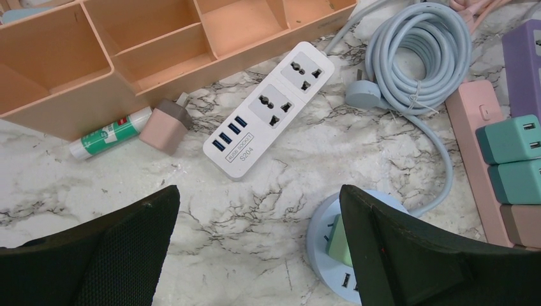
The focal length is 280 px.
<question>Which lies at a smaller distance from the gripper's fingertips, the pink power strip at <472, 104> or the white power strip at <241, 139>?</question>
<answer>white power strip</answer>
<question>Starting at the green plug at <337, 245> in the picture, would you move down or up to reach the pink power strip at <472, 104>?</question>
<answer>up</answer>
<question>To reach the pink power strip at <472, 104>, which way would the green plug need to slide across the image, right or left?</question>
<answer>right</answer>
